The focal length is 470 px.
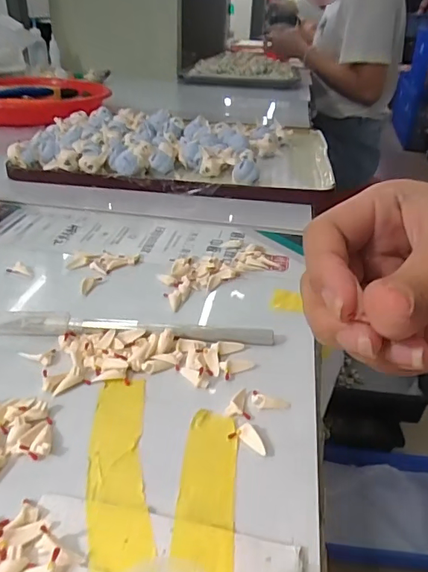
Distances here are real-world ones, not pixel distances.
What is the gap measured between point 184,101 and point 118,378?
926 mm

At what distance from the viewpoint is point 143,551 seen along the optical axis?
0.146 meters

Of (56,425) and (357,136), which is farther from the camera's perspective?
(357,136)

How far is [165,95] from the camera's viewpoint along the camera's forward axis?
1012 mm

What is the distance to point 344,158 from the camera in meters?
1.339

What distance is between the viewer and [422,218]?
7.05 inches

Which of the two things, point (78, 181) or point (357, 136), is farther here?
point (357, 136)

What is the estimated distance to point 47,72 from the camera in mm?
822

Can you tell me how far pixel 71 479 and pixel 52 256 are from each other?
0.591 feet

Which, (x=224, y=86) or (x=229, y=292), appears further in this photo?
(x=224, y=86)

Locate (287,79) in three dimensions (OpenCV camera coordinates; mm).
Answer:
(156, -435, 995)

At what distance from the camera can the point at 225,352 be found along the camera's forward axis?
0.234 metres

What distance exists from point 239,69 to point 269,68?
0.069 m

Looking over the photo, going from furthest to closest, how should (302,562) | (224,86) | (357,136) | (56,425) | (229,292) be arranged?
(357,136)
(224,86)
(229,292)
(56,425)
(302,562)

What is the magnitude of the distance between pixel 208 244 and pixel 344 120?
1089mm

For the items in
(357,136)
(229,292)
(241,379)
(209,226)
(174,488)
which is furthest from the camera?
(357,136)

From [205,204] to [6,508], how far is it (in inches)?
11.85

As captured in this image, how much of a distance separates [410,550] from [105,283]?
2.873 feet

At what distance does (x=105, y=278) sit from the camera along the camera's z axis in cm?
29.2

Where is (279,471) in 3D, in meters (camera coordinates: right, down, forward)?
(0.025, 0.070, 0.178)

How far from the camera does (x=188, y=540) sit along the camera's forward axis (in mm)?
150

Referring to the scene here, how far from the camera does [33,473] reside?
0.567 ft

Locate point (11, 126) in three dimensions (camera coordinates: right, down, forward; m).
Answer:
(-0.255, -0.200, 0.596)
